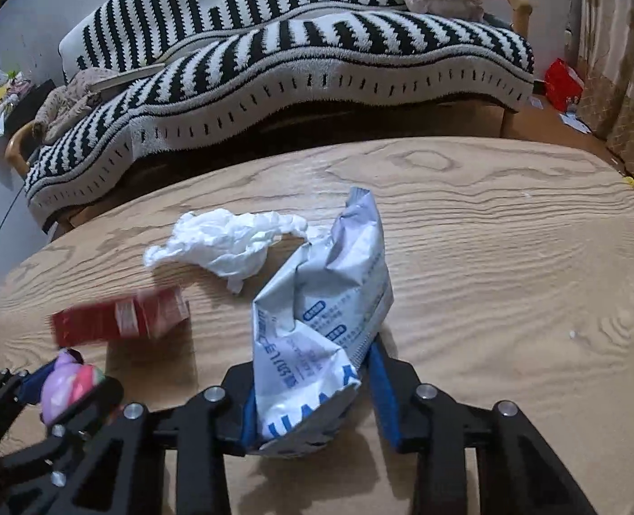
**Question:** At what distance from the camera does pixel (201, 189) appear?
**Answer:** 24.4 centimeters

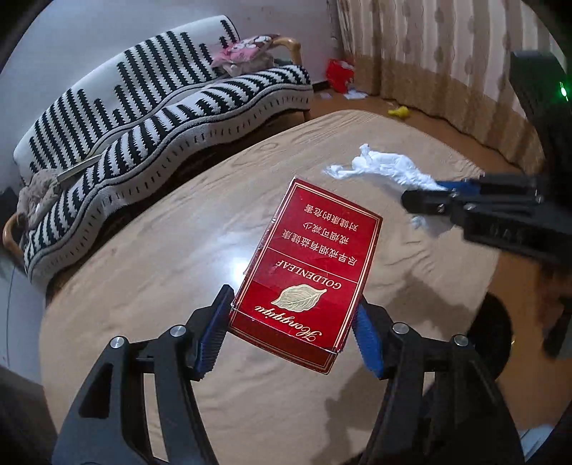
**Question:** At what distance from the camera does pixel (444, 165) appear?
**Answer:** 36.2 centimeters

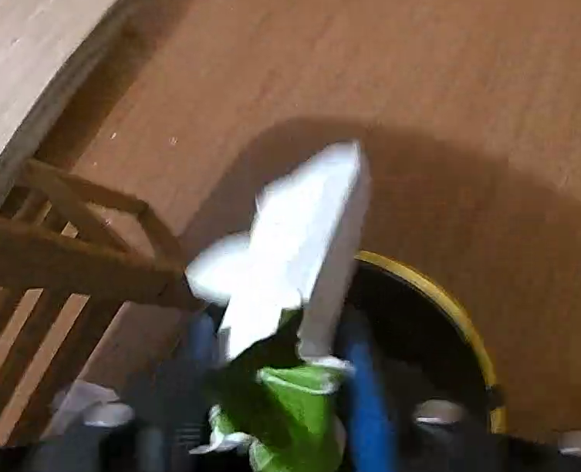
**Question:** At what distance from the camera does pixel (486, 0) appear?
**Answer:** 72.1 centimeters

